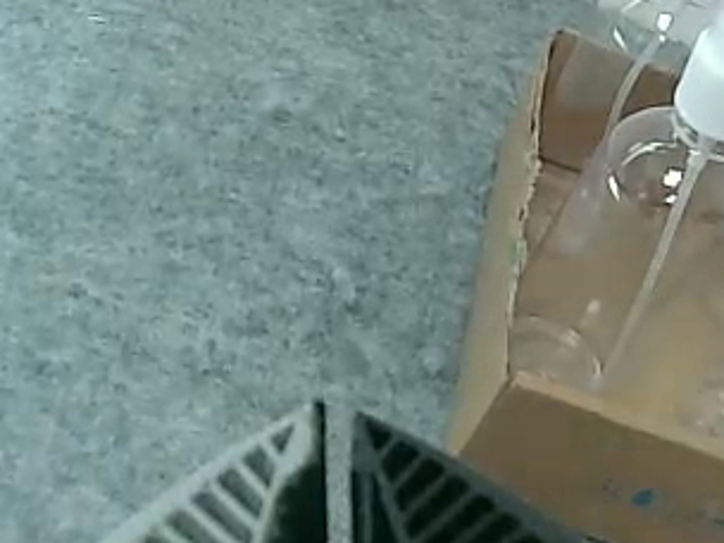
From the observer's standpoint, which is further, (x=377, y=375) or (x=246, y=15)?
(x=246, y=15)

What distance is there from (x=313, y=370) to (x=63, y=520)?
0.265 feet

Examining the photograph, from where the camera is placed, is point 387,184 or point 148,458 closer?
point 148,458

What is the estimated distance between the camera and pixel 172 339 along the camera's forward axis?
306 millimetres

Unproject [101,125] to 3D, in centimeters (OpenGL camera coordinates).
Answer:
(-8.2, 4.6, -34.7)

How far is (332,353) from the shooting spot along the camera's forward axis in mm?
319

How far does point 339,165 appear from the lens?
36.5 centimetres

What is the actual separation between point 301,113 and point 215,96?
0.097 feet

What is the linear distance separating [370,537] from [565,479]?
170mm

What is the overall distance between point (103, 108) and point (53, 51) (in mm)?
29

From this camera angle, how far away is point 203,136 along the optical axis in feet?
1.166

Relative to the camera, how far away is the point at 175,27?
384 millimetres

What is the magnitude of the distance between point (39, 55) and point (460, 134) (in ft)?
0.480

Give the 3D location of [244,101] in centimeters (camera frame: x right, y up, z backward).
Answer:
(-4.0, 5.8, -37.1)

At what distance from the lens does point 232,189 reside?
13.58 inches

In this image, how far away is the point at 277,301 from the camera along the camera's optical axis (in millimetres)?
325

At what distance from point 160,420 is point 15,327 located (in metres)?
0.046

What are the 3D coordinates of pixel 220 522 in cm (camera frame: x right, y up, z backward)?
(-1.4, -2.5, -10.8)

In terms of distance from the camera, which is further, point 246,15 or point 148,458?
point 246,15

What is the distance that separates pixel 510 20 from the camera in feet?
1.467

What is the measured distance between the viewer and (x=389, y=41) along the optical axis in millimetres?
416
